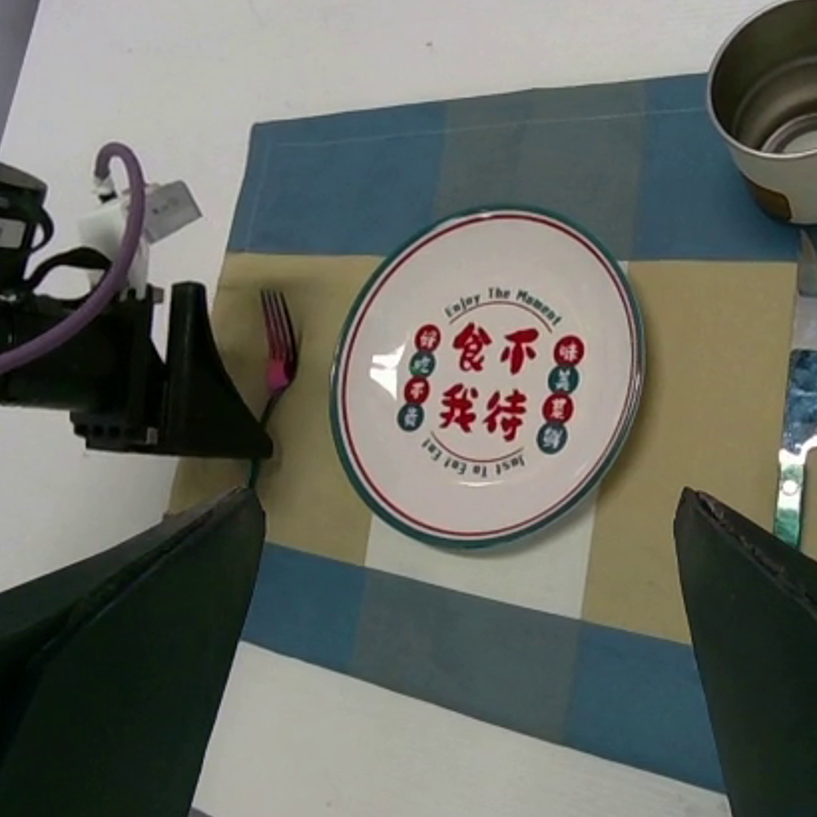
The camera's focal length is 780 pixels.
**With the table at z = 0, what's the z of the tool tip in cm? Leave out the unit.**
26.6

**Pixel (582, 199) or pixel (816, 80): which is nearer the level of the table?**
pixel (582, 199)

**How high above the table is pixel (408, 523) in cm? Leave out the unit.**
2.0

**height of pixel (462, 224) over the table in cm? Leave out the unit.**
1.8

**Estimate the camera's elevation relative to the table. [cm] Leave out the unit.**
39.6

